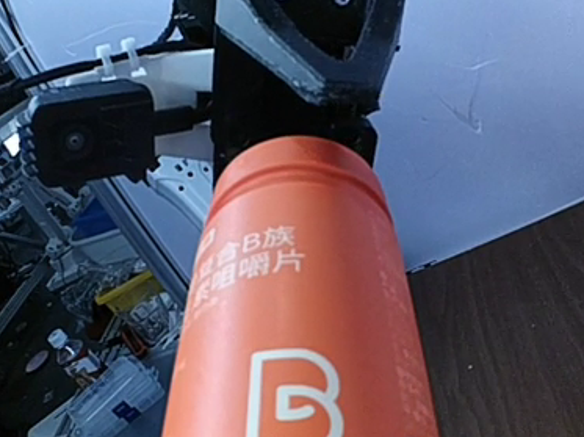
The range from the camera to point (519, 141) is 67.7 cm.
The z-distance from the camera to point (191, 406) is 8.4 cm.
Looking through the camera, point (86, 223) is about 101.6 cm away.
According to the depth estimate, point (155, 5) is 63.2 cm from the camera.
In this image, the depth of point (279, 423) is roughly 7.5 cm.
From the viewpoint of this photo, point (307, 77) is 13.3 cm away.
